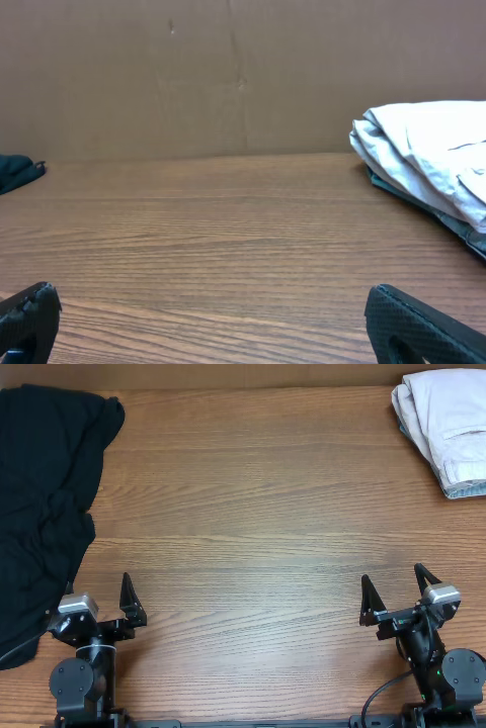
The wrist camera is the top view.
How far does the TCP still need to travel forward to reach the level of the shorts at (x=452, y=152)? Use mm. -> Approximately 250 millimeters.
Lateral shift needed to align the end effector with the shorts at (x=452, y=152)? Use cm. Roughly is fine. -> 25 centimeters right.
